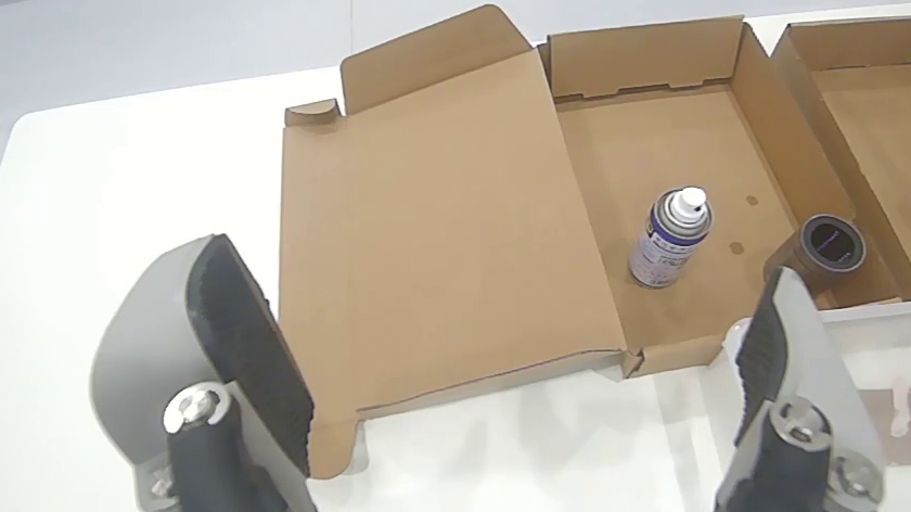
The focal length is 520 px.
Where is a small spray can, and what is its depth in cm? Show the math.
Pixel: (681, 218)
Edges: (646, 224), (696, 248)
Size in pixels = sqrt((696 - 646)**2 + (248 - 224)**2) = 55 px
Physical size ~ 4.0 cm
Distance = focal length * physical size / size in pixels = 520 * 4.0 / 55 = 37.8 cm
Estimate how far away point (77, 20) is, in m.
1.795
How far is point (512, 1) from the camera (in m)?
1.813
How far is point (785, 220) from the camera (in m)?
0.486
